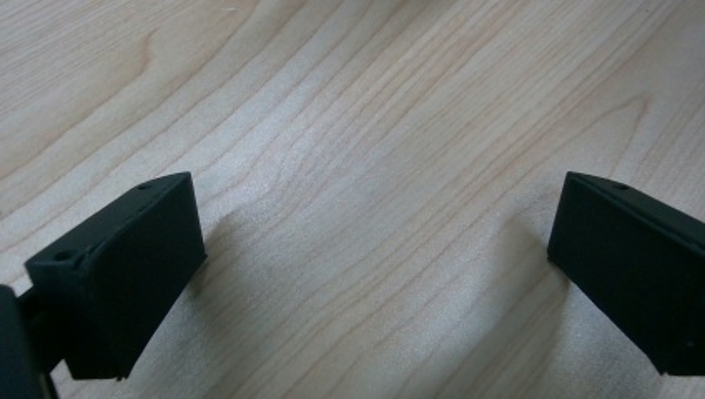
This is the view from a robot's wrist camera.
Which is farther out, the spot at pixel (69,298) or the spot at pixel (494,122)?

The spot at pixel (494,122)

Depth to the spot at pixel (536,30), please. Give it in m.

Around 0.128 m

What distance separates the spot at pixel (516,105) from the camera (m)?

Around 0.116 m

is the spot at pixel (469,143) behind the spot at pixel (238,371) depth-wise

Yes

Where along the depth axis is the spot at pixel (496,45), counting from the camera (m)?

Around 0.125 m

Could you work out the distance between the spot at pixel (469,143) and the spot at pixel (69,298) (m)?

Around 0.102 m

